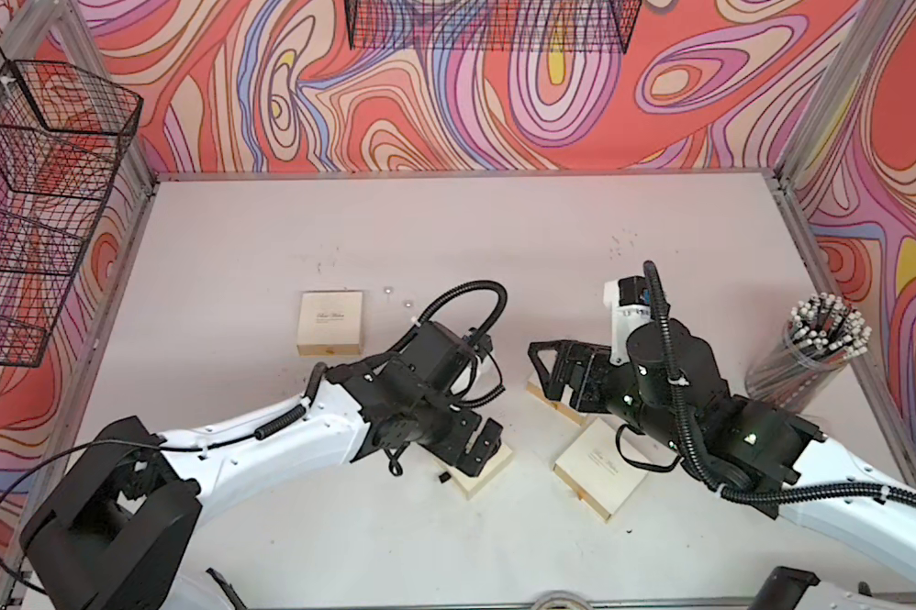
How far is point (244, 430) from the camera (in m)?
0.51
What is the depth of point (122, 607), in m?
0.42
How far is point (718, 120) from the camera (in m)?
1.19
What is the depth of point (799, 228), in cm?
120.8
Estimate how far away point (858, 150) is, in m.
1.07
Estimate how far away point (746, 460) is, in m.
0.55
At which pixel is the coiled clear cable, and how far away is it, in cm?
(588, 608), 76.2 cm
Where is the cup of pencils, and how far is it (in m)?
(818, 337), 0.806 m
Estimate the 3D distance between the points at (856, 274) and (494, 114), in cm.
64.4
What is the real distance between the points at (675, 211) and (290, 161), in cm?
70.5
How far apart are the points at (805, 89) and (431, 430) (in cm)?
87.7
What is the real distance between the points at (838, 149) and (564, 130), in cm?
45.1
